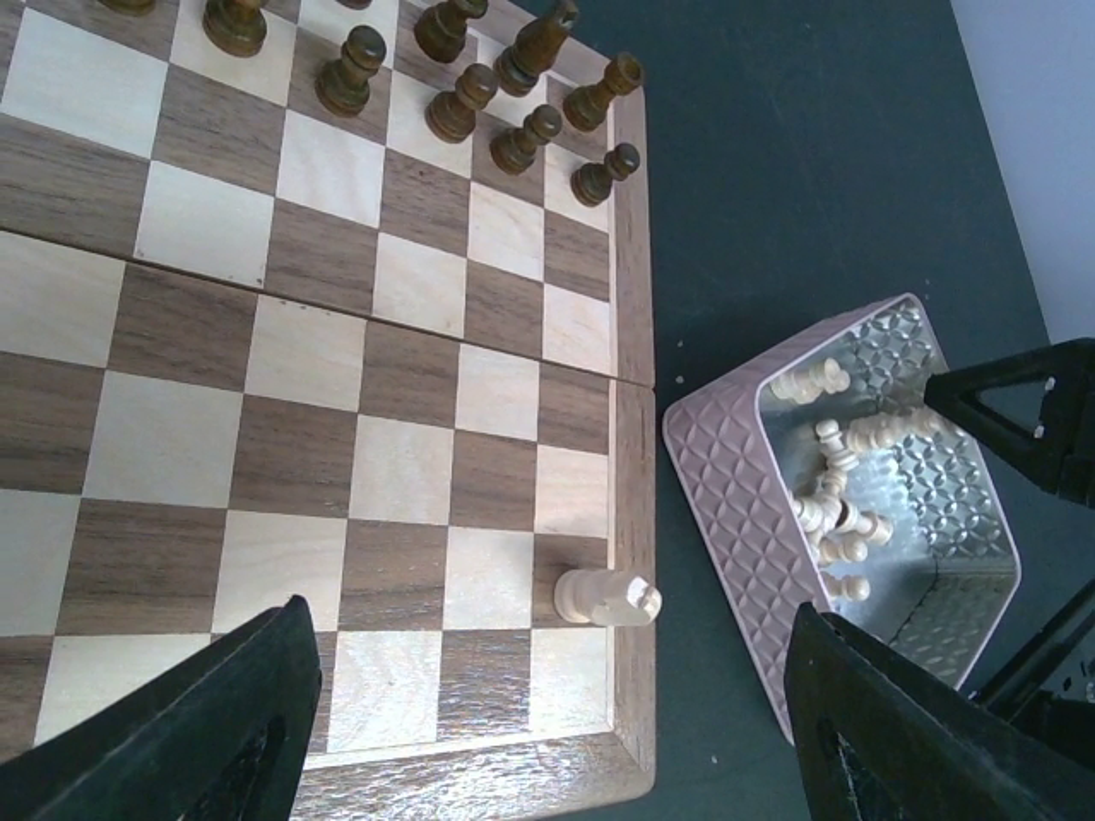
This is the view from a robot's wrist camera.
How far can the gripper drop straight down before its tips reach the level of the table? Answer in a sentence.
The drop is 12.4 cm.

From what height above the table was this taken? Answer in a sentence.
The camera is at 20.6 cm.

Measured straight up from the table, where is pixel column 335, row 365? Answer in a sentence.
Its height is 2.5 cm.

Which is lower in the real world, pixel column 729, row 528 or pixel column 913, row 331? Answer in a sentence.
Pixel column 729, row 528 is lower.

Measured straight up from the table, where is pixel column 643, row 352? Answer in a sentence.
It's 2.5 cm up.

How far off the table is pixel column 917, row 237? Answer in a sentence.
It's 0.0 cm up.

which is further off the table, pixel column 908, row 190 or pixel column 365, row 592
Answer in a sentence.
It's pixel column 365, row 592.

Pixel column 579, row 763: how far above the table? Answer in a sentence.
Its height is 2.4 cm.

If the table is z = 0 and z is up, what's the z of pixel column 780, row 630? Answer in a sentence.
It's 1.8 cm up.

